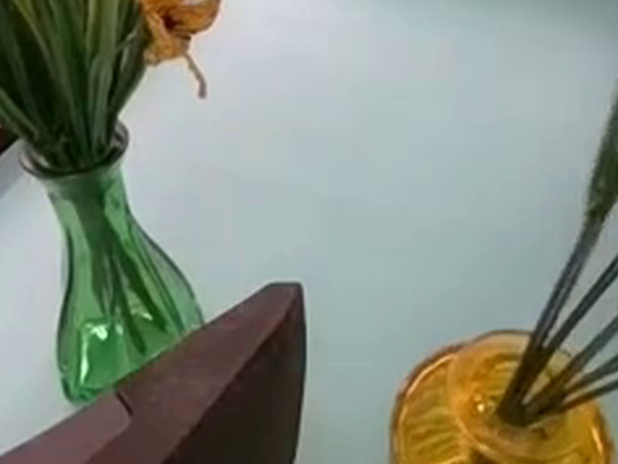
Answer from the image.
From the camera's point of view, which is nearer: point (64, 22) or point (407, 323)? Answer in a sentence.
In the depth comparison of point (64, 22) and point (407, 323), the closer one is point (64, 22).

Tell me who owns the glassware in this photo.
The photo can't show that.

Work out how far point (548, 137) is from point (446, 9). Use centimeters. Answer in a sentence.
Going straight from point (548, 137) to point (446, 9) covers 14.9 centimeters.

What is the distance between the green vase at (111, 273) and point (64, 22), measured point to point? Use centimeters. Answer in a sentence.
In the real scene, the green vase at (111, 273) and point (64, 22) are separated by 12.4 centimeters, point to point.

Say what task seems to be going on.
The gripper seems to be handling or arranging flowers in vases.

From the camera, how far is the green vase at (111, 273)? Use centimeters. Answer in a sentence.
As far as I can tell, the green vase at (111, 273) is 33.8 centimeters from the camera.

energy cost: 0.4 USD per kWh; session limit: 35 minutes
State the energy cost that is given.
0.4 USD per kWh

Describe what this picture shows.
A dark reddish-brown gripper finger reaches over a pale surface, with a green glass vase of stems and a wilted orange flower on the left and an amber glass vase of stems on the right.

